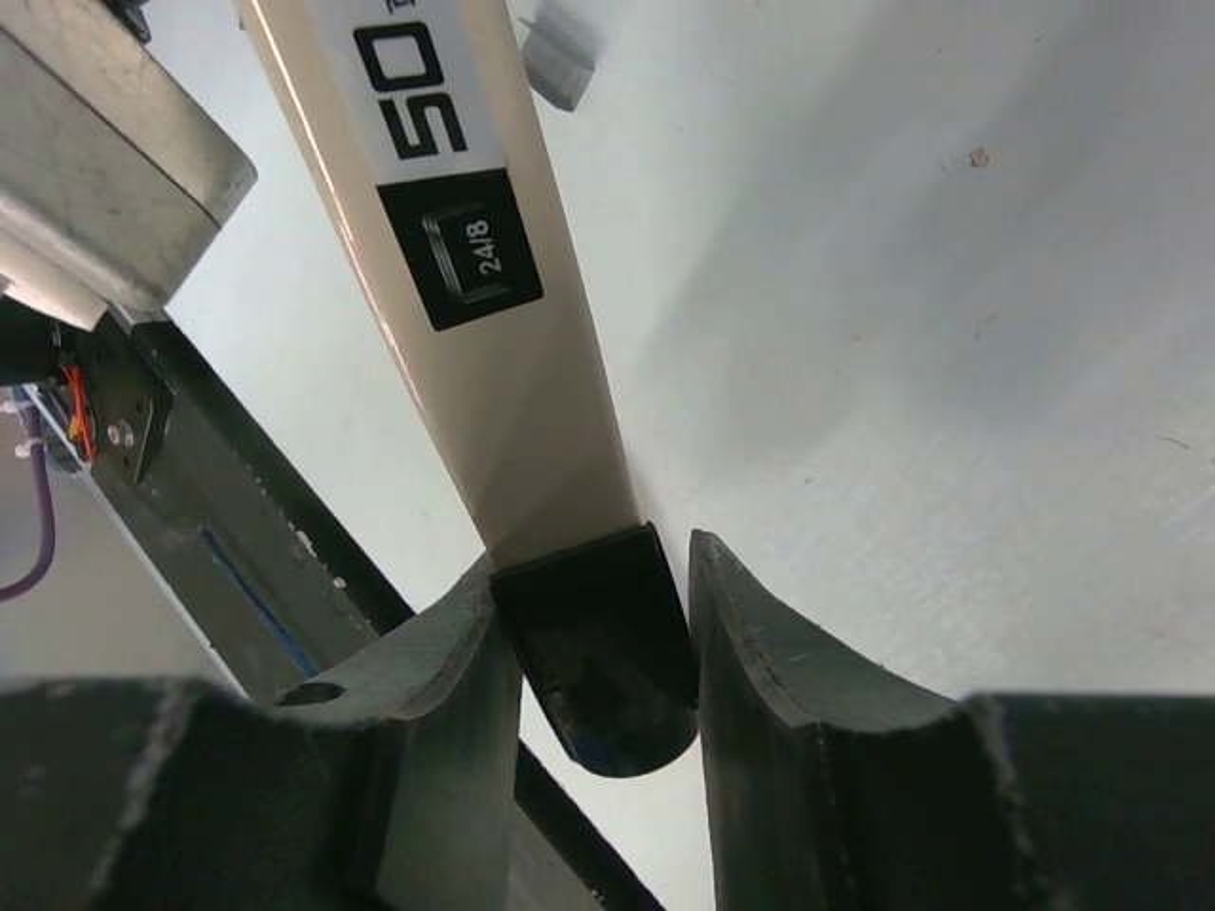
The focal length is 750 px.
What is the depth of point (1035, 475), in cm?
17.0
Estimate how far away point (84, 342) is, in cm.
37.7
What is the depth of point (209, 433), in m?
0.352
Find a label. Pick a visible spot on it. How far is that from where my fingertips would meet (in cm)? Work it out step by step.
Where the fingertips would meet: at (610, 544), depth: about 14.9 cm
Label: at (399, 55), depth: about 8.3 cm
Ahead = object depth - fingertip depth = 8.3 - 14.9 = -6.6 cm
Right of the fingertips: about -2.3 cm
Down from the fingertips: about -6.3 cm
Distance = sqrt(ahead^2 + right^2 + down^2) = sqrt((-6.6)^2 + (-2.3)^2 + (-6.3)^2) = 9.4 cm
